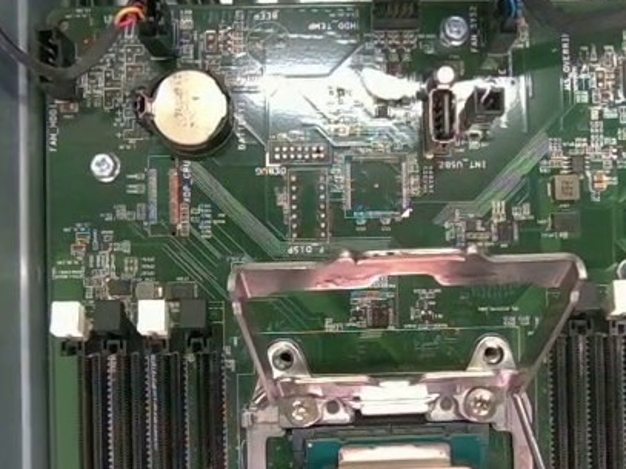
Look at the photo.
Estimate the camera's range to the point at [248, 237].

16.6cm

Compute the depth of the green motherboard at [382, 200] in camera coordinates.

16.5cm

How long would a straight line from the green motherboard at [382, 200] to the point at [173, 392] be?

7.5cm

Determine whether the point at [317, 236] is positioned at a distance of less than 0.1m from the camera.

no

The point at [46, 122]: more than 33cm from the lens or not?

no

